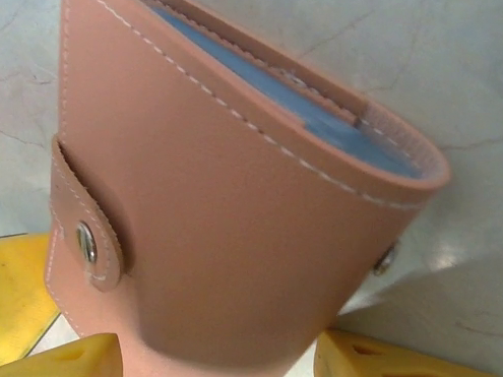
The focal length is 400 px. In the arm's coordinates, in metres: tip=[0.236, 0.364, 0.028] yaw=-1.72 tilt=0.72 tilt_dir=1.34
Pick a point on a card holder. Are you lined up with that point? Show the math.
Card holder: pixel (232, 189)
Where the gripper would land if lowered vertically: (217, 354)
Offset right in the picture ≈ 0.011 m
Offset up in the picture ≈ 0.046 m
Picture right, in the arm's axes = (cos(yaw), sin(yaw)) = (cos(-1.72), sin(-1.72)) = (-0.149, -0.989)
Picture up, in the arm's axes = (-sin(yaw), cos(yaw)) = (0.989, -0.149)
Move = offset right × picture right + offset up × picture up = 0.011 × (-0.149, -0.989) + 0.046 × (0.989, -0.149) = (0.044, -0.018) m
New position = tip + move = (0.236, 0.364) + (0.044, -0.018) = (0.280, 0.346) m
Length of the move = √(0.044² + (-0.018)²) = 0.048 m
Lined up (within 0.02 m)? 0.048 ≥ 0.02, so no
